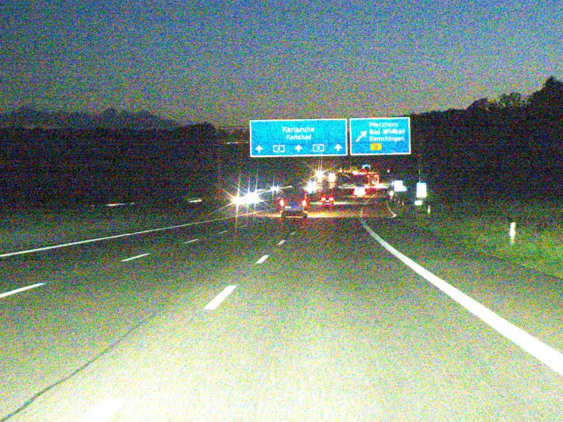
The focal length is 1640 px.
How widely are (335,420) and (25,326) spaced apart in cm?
917

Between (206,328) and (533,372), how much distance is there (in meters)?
5.48

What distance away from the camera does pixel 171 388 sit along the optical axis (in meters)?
13.5

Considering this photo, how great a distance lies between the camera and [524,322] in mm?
21232

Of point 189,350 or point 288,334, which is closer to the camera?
point 189,350

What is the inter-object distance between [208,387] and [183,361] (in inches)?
83.4

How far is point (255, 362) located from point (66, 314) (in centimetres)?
688

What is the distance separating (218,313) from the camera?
2238 centimetres

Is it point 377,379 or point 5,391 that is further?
point 377,379

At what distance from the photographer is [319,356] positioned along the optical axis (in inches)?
643

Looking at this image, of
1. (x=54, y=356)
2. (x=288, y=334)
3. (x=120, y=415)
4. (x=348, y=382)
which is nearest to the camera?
(x=120, y=415)

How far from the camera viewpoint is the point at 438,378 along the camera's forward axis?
1433 centimetres

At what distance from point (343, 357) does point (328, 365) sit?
3.32 feet

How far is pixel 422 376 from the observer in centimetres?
1455

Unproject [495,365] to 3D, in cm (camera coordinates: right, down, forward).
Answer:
(204, 146, 1556)

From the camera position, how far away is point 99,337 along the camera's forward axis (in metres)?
18.4

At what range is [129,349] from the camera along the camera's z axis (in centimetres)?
1689

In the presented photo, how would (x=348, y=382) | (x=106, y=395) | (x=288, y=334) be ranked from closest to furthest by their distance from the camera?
(x=106, y=395) < (x=348, y=382) < (x=288, y=334)

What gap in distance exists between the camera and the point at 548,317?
2231 cm

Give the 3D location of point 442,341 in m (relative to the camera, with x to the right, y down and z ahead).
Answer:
(1.79, 1.45, 18.25)

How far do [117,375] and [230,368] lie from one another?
1.22 m

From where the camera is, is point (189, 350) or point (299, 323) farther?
point (299, 323)

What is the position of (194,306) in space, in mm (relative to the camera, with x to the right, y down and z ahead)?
(-1246, 1366, 23509)
